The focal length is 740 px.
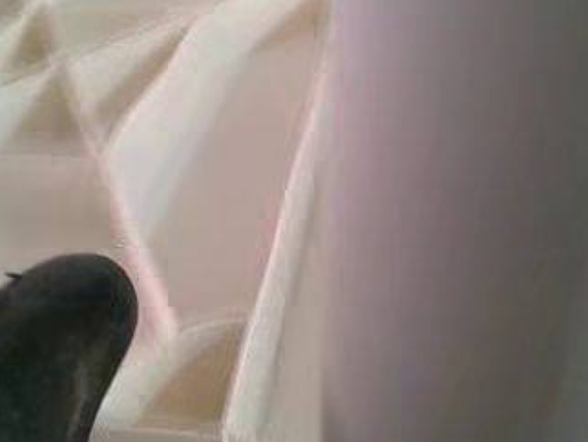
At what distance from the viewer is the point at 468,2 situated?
39mm

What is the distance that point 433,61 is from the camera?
4.2 centimetres

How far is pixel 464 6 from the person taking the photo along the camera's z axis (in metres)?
0.04

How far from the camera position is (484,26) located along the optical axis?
0.129 feet

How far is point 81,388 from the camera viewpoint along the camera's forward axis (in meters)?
0.08

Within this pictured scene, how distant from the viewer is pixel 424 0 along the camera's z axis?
0.04 meters

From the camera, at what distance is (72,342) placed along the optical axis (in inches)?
3.02

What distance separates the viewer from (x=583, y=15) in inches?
1.49

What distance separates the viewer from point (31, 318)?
0.243ft
